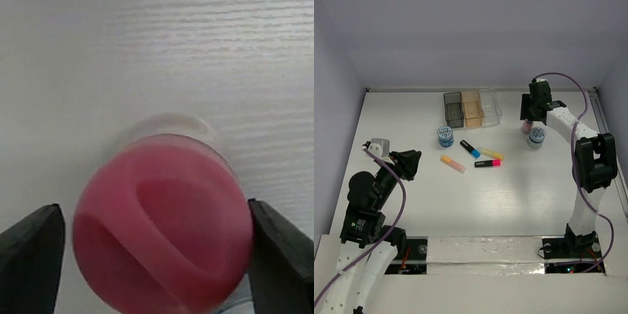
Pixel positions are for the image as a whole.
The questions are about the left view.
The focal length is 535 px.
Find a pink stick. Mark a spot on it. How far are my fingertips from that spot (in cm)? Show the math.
Where the fingertips would meet: at (153, 214), depth ≈ 14.9 cm
Pink stick: at (167, 238), depth ≈ 11.9 cm
Forward = object depth - fingertip depth = 11.9 - 14.9 = -3.0 cm
Right of the fingertips ≈ 0.4 cm
Down from the fingertips ≈ 0.1 cm
Total distance = sqrt(forward^2 + right^2 + down^2) = sqrt((-3.0)^2 + 0.4^2 + 0.1^2) = 3.0 cm
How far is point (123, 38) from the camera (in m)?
0.242
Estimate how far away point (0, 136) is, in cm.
24.5
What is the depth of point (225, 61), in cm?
24.3
